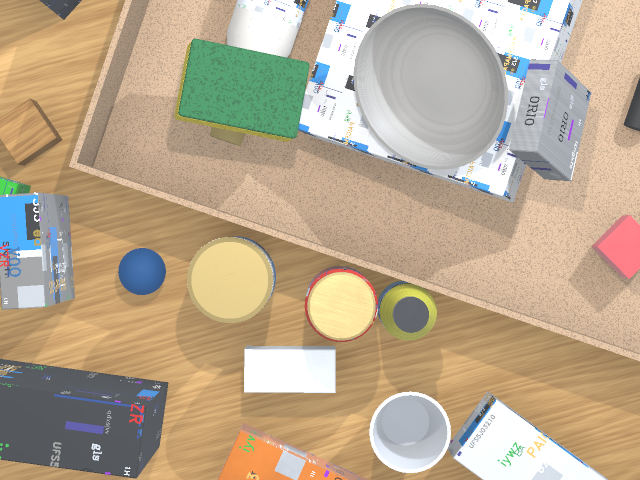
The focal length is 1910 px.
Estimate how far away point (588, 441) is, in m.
1.744
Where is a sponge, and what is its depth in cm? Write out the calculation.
Location: (241, 90)
Edge pixels: (181, 78), (302, 102)
Span in the image = √((302 − 181)² + (102 − 78)²) = 123 px
Actual span ≈ 10.7 cm
Distance = focal length × actual span ÷ span in the image = 1910 × 10.7 ÷ 123 = 166.2 cm
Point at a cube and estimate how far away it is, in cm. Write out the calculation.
Location: (27, 132)
Edge pixels: (12, 110), (40, 153)
Span in the image = √((40 − 12)² + (153 − 110)²) = 51 px
Actual span ≈ 4.6 cm
Distance = focal length × actual span ÷ span in the image = 1910 × 4.6 ÷ 51 = 172.3 cm
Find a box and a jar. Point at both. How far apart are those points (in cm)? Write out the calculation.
Box: pixel (35, 250), depth ≈ 155.8 cm
Jar: pixel (341, 304), depth ≈ 159.7 cm
Gap across the image ≈ 25.4 cm
Depth gap = 159.7 − 155.8 = 3.9 cm
Straight-line distance = √(gap across the image² + depth gap²) = √(25.4² + 3.9²) = 25.7 cm
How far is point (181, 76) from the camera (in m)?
1.739
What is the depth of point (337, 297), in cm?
159.7
